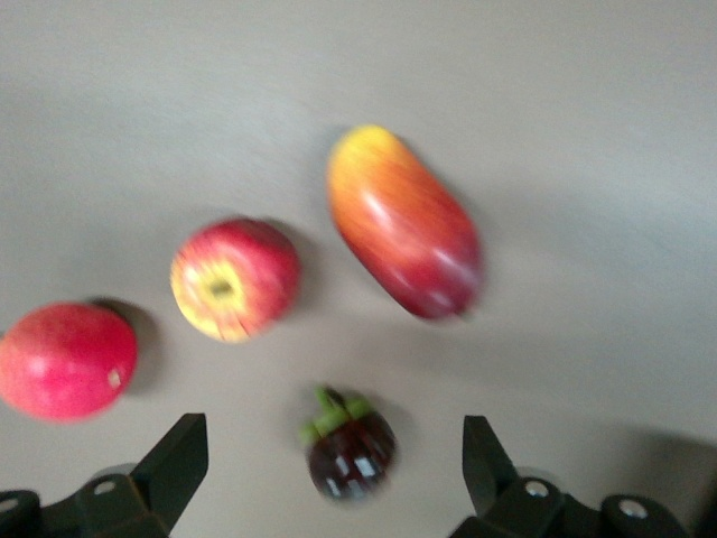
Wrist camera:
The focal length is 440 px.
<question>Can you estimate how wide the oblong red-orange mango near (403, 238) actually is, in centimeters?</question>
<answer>6.1 centimeters</answer>
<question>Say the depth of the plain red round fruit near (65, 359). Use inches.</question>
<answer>10.1 inches</answer>
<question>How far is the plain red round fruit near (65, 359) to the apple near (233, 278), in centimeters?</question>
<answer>12.2 centimeters</answer>
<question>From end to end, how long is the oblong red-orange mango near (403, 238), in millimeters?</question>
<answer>117 millimeters</answer>
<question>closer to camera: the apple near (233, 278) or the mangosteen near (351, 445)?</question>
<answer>the apple</answer>
